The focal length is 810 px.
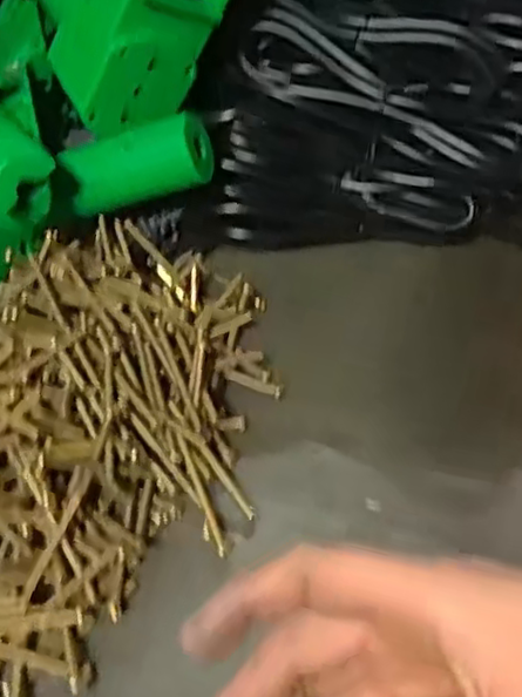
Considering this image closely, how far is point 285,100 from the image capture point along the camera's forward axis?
397mm

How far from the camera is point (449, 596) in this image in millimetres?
225

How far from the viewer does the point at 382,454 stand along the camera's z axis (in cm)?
35.1

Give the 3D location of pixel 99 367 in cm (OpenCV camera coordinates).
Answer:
(-6.8, 0.8, 33.6)

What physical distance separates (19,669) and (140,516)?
6.8 cm

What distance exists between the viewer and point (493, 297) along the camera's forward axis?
434 mm

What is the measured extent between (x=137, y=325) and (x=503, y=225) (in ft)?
0.704

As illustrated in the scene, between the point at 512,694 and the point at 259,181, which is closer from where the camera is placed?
the point at 512,694

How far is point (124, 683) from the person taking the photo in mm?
290

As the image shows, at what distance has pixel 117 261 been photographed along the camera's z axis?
0.391m

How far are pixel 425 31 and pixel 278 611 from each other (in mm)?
286

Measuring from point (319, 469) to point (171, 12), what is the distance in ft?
0.680

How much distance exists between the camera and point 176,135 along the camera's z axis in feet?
1.158

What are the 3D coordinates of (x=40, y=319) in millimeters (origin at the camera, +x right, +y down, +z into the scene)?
(-95, -13, 345)

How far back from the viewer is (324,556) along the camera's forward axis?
0.235m

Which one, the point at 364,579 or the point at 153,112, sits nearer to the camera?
the point at 364,579

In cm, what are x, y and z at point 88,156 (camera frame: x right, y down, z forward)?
(-8.1, -9.0, 37.1)

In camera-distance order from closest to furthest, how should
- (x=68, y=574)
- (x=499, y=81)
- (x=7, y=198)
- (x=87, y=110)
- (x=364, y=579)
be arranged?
(x=364, y=579) → (x=68, y=574) → (x=7, y=198) → (x=87, y=110) → (x=499, y=81)

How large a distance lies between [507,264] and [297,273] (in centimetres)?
11.3

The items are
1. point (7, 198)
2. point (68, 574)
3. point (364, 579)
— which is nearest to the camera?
point (364, 579)

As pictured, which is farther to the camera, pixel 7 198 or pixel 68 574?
pixel 7 198

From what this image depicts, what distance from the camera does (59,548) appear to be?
0.304 meters

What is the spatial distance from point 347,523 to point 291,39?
0.241m
